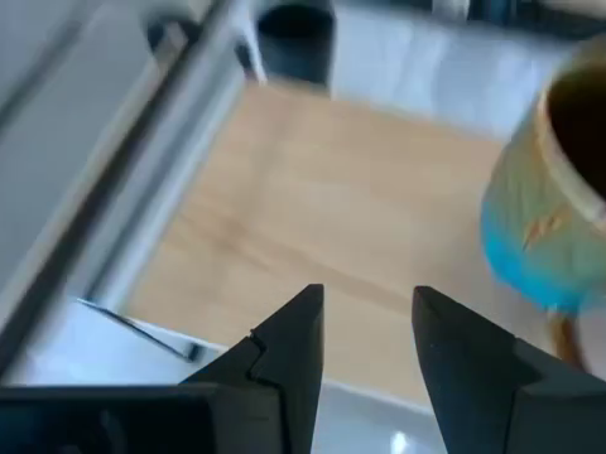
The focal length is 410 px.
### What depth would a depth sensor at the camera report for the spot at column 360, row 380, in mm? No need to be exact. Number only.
211

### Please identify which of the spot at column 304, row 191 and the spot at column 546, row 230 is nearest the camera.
spot at column 546, row 230

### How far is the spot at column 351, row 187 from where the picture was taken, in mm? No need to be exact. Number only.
264

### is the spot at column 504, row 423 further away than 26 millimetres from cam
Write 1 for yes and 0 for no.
1

